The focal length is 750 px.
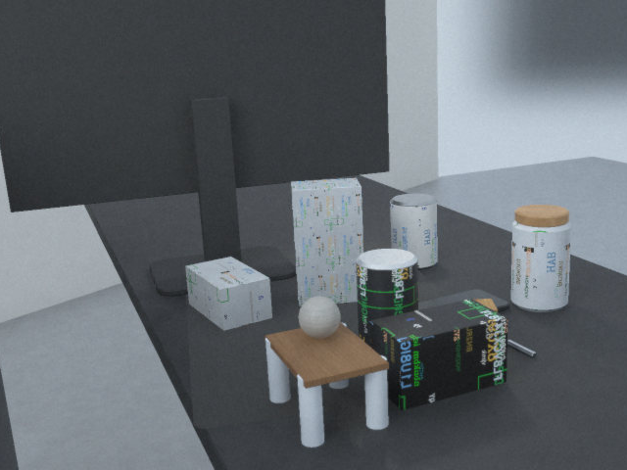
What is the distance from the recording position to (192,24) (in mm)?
1114

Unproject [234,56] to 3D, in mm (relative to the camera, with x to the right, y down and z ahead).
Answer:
(-120, -272, 1143)

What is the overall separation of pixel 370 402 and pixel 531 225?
0.372m

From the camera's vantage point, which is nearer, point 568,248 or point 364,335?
point 364,335

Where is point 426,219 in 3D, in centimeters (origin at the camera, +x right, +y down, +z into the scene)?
(17.6, -2.4, 115.5)

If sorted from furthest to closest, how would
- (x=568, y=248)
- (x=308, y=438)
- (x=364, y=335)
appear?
(x=568, y=248) > (x=364, y=335) > (x=308, y=438)

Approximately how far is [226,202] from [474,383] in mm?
535

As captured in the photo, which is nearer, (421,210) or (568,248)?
(568,248)

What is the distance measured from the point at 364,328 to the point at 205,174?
0.398 m

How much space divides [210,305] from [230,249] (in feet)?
0.632

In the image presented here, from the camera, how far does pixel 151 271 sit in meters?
1.216

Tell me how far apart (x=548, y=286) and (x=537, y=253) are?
1.88 inches

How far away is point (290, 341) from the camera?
763 mm

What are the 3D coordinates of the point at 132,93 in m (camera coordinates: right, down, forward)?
(-0.266, -0.208, 1.113)

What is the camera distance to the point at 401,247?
117.3cm

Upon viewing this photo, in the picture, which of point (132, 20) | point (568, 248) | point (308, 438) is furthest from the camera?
point (132, 20)

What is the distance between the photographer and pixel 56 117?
109.0cm

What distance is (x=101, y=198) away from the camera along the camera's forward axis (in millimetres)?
1136

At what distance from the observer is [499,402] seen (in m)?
0.754

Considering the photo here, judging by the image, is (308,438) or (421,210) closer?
(308,438)

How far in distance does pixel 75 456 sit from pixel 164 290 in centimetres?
146.8

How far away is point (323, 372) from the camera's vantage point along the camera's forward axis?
2.261 ft

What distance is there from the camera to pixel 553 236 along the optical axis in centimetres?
94.6
